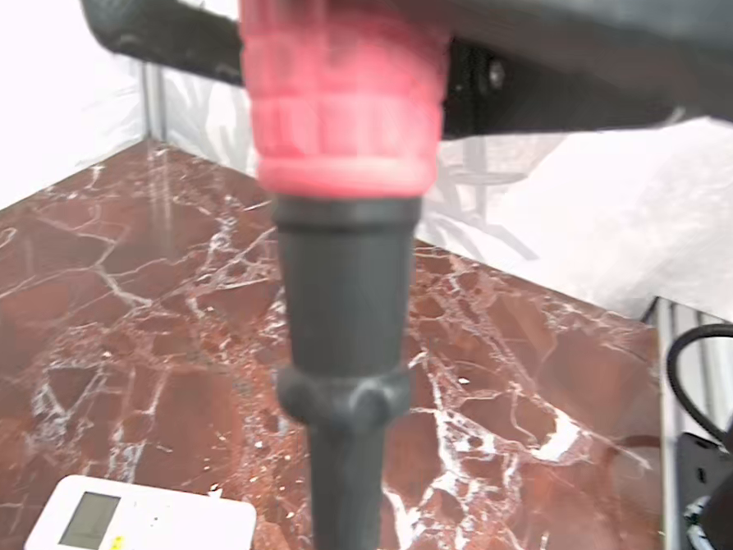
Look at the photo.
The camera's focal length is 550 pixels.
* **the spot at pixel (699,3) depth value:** 45 mm
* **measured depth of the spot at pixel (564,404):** 512 mm
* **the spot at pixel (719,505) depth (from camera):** 393 mm
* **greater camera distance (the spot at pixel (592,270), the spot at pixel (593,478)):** the spot at pixel (592,270)
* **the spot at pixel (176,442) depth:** 414 mm
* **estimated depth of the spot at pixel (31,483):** 369 mm
